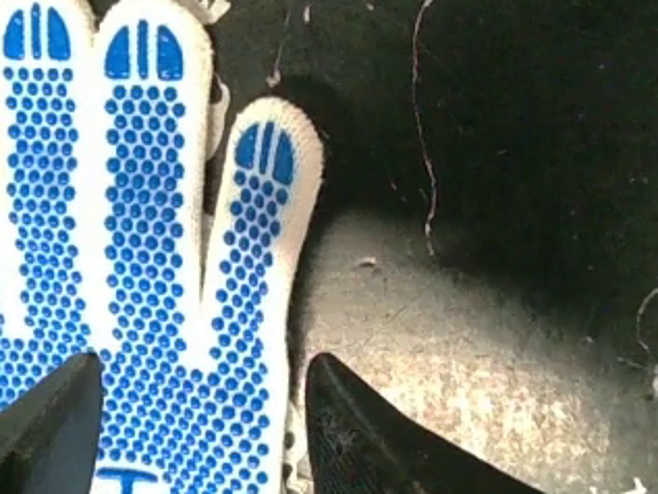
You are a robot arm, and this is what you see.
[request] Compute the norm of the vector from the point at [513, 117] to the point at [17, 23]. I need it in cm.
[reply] About 11.4 cm.
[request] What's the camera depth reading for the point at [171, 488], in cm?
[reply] About 20.3 cm.
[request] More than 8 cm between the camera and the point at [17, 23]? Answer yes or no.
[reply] Yes.
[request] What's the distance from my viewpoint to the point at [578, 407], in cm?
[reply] About 17.3 cm.
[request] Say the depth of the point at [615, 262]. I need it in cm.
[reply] About 16.4 cm.
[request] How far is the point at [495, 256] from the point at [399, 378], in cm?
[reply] About 3.5 cm.
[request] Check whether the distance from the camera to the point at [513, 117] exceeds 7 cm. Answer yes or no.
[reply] Yes.
